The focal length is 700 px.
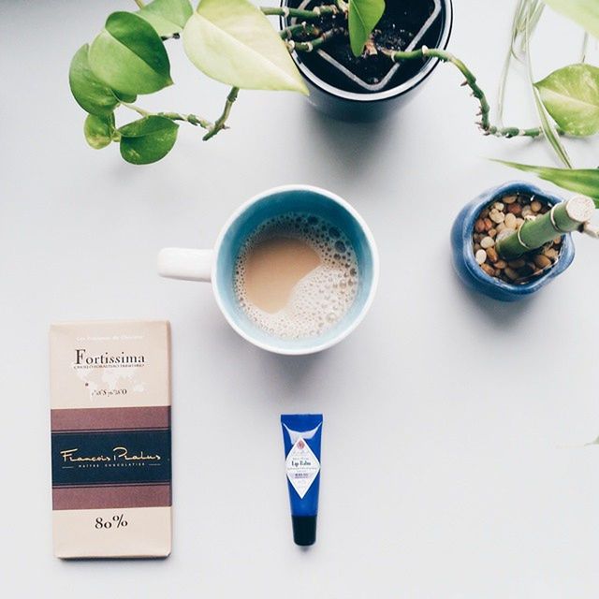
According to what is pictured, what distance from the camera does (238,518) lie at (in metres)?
0.67

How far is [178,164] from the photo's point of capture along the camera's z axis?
0.67 meters

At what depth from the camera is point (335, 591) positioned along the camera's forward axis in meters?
0.67

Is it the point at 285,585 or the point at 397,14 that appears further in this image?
the point at 285,585

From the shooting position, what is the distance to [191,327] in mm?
668

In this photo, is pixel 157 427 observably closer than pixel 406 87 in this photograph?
No

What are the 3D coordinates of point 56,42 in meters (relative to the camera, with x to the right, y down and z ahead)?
(-0.23, -0.24, 0.66)

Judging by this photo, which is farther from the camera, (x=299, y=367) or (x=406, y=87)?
(x=299, y=367)

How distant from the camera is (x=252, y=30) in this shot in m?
0.38

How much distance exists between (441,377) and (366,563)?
19 centimetres

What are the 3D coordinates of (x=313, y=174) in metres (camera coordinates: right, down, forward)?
(0.01, -0.12, 0.66)

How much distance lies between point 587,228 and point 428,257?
20 cm

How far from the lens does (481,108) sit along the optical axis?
0.56 meters

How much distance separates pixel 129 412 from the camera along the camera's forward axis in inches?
26.2

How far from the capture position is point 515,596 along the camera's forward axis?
2.21ft

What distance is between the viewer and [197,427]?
0.67m

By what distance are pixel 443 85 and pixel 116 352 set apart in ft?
1.30

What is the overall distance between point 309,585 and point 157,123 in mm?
449

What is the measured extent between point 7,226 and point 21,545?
0.31m

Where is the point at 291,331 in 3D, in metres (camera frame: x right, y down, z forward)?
(-0.01, 0.03, 0.63)

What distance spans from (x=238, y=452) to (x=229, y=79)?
0.40 meters
